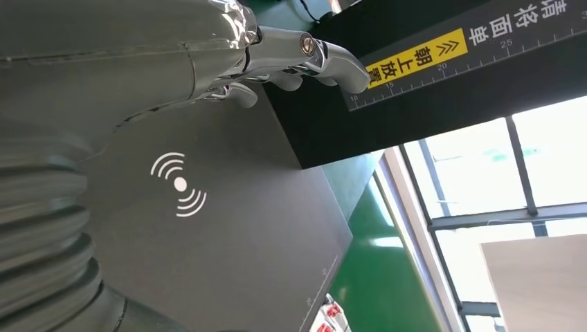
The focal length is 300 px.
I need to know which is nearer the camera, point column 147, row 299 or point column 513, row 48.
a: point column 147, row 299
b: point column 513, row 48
a
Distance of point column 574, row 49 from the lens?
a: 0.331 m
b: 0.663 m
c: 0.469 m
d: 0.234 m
d
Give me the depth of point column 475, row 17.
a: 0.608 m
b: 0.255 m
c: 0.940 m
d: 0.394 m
b
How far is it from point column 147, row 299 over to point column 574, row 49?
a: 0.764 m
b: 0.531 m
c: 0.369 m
c
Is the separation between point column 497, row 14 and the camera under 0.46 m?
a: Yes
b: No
a
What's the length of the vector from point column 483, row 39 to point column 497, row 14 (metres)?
0.020 m
